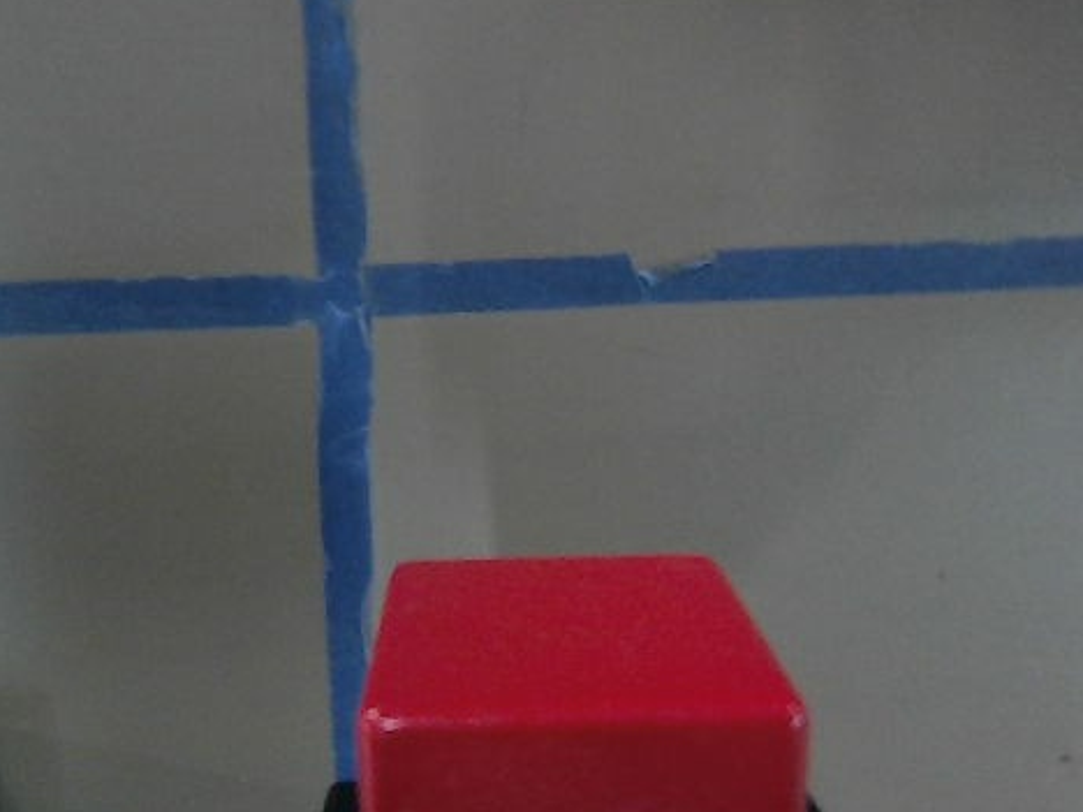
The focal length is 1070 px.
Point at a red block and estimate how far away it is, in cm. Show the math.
Pixel: (581, 727)
Endpoints: (362, 780), (804, 780)
Apparent size = 804 - 362 = 442 px
Actual size: about 4.7 cm
Depth = focal length * actual size / apparent size = 1070 * 4.7 / 442 = 11.4 cm
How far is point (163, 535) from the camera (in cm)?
20.9
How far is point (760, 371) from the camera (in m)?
0.210
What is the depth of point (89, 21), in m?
0.188
